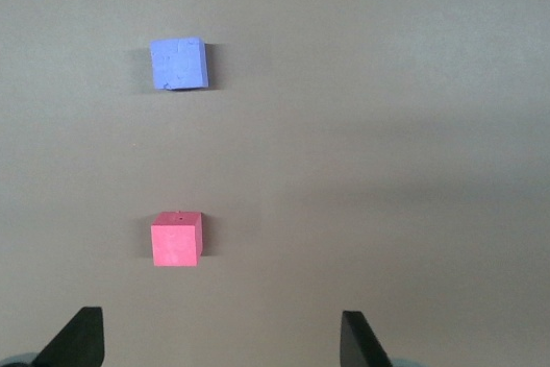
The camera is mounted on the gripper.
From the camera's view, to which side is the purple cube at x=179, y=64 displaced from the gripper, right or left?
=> left
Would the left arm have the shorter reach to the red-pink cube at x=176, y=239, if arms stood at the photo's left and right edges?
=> yes
